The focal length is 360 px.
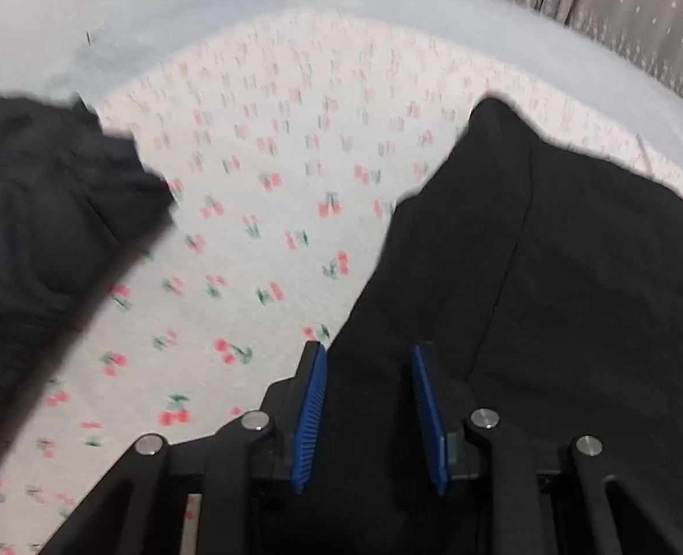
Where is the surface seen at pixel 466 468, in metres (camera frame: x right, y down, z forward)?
(0.026, 0.041, 0.065)

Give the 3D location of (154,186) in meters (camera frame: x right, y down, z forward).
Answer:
(-0.110, -0.052, 0.184)

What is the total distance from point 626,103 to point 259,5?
83.5 centimetres

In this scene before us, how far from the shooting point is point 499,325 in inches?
6.53

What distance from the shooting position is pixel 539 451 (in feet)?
0.224

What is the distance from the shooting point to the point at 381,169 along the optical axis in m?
0.265

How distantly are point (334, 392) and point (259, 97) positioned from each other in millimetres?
298

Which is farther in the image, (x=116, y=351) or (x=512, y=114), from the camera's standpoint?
(x=512, y=114)

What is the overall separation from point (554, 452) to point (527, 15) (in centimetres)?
140.6

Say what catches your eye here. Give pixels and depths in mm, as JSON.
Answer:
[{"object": "cherry-print sheet", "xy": [265, 176], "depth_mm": 249}, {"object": "large black garment", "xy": [612, 334], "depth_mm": 169}]

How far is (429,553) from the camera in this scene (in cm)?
10.7

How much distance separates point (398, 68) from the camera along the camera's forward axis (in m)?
0.392

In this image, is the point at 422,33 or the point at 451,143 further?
the point at 422,33

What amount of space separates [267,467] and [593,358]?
0.179 m

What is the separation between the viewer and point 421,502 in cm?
11.8

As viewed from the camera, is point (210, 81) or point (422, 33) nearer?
point (210, 81)

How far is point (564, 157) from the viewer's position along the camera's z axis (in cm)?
26.7

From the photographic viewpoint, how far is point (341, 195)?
0.244 meters
